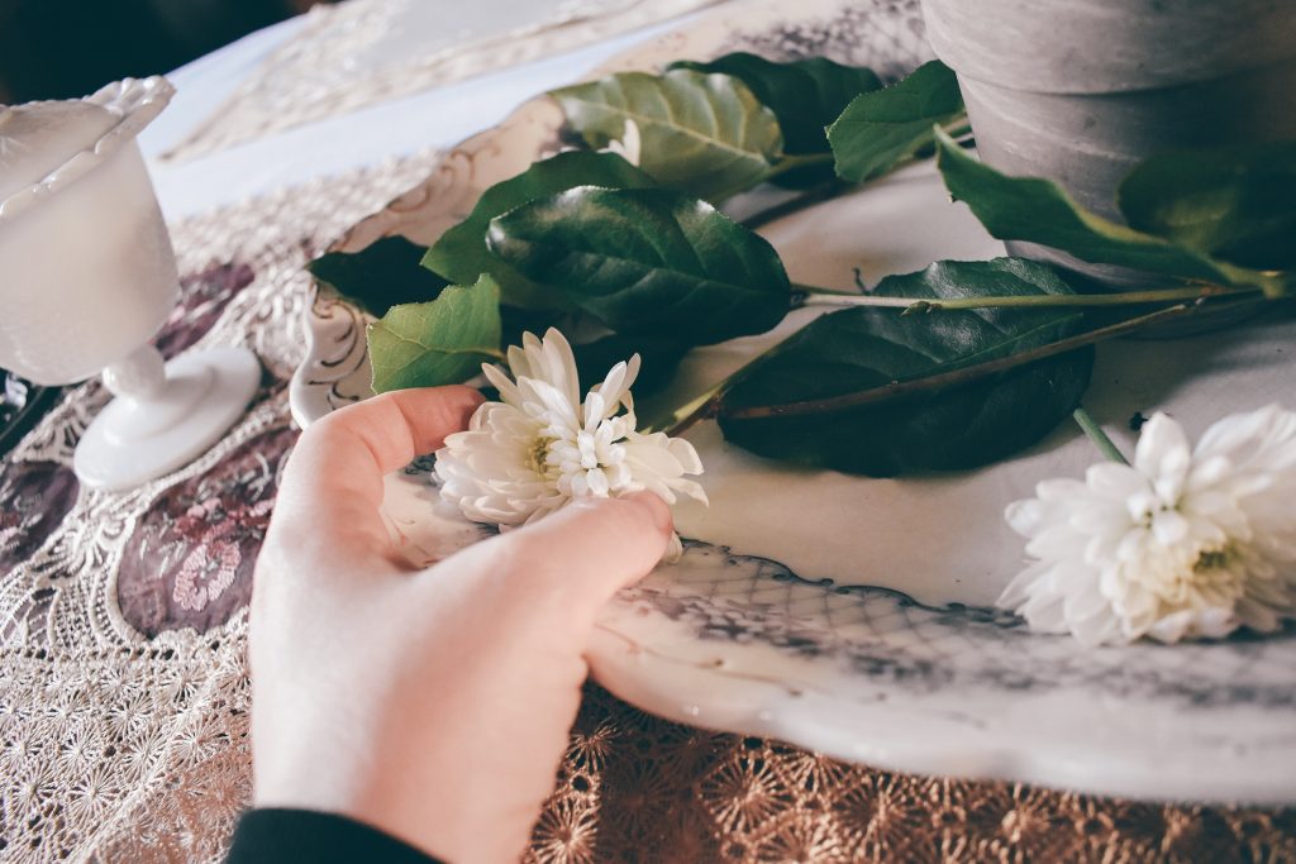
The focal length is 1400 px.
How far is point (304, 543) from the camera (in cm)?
32.7
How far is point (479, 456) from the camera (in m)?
0.35
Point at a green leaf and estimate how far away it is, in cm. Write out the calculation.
Location: (909, 359)
Endpoints: (722, 426), (1090, 348)
Size in pixels = √((1090 − 722)² + (426 − 348)²) = 376 px
True size ≈ 9.8 cm
Depth = focal length × true size ÷ size in pixels = 1400 × 9.8 ÷ 376 = 36.5 cm
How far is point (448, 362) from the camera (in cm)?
38.7
